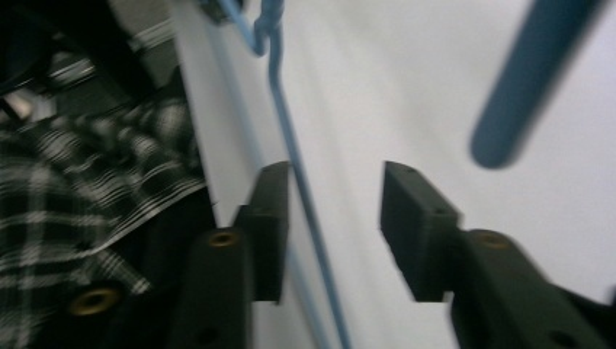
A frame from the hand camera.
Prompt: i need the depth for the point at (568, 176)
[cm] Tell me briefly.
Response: The point at (568, 176) sits 23.0 cm from the camera.

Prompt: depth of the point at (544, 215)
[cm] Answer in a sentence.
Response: The range from the camera to the point at (544, 215) is 22.6 cm.

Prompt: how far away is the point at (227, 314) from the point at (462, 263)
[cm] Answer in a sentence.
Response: The point at (227, 314) lies at a distance from the point at (462, 263) of about 5.0 cm.

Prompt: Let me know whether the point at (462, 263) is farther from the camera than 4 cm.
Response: Yes

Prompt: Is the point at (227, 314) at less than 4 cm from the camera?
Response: No

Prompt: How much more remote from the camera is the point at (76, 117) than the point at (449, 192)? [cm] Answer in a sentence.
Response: Behind the point at (449, 192), at a greater camera distance, sits the point at (76, 117), by 14.0 cm.

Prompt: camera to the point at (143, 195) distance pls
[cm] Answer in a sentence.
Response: Seen from the camera, the point at (143, 195) lies at a depth of 30.8 cm.

